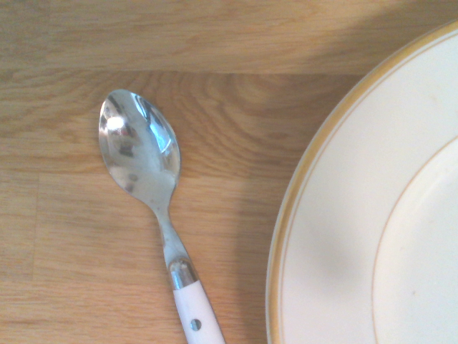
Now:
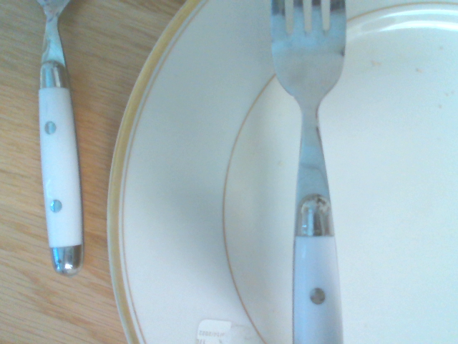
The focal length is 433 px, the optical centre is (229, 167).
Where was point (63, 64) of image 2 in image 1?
[187, 257]
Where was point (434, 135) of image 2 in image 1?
out of view
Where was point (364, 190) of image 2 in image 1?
out of view
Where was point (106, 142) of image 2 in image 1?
[239, 313]
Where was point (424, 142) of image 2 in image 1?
out of view
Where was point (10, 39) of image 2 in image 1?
[122, 239]
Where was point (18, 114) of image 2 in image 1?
[149, 309]
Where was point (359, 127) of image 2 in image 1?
out of view
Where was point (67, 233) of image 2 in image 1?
out of view
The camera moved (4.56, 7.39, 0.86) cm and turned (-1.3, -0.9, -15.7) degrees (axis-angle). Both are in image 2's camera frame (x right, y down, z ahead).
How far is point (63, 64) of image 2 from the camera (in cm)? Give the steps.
Same point in image 1: (187, 257)
Lens distortion: small
With the camera's turn undone = (187, 257) rotated by (1.3, 0.9, 15.7) degrees = (173, 233)
Disparity in y = 233 - 64 = 169 px
Pixels from centre = 233 - 167 = 66 px
Depth = (focal length * move down - pixels from centre * move ahead) / disparity = (433 * 7.39 - 66 * 0.86) / 169 = (3199.87 - 56.76) / 169 = 3143.11 / 169 = 18.6 cm
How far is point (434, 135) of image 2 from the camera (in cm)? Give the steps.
Same point in image 1: out of view, so can't triangulate
Estimated depth ~ 19.2 cm
